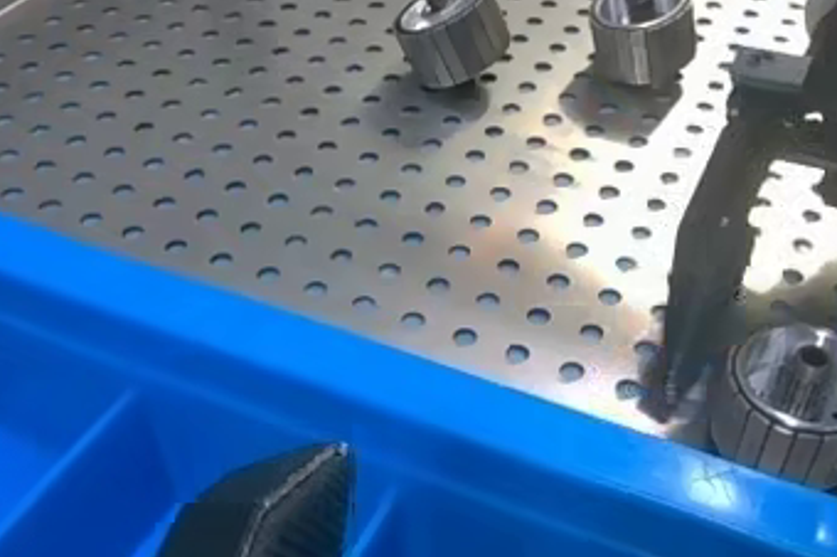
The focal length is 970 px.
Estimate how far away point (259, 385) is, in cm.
16.8
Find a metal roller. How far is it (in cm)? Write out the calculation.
Pixel: (451, 33)
Opposite edges: (407, 57), (499, 11)
Apparent span = √((499 - 407)² + (57 - 11)²) = 103 px
True span ≈ 3.5 cm
Depth = focal length × true span / apparent span = 970 × 3.5 / 103 = 33.0 cm
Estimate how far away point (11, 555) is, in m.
0.164
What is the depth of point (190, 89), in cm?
33.5
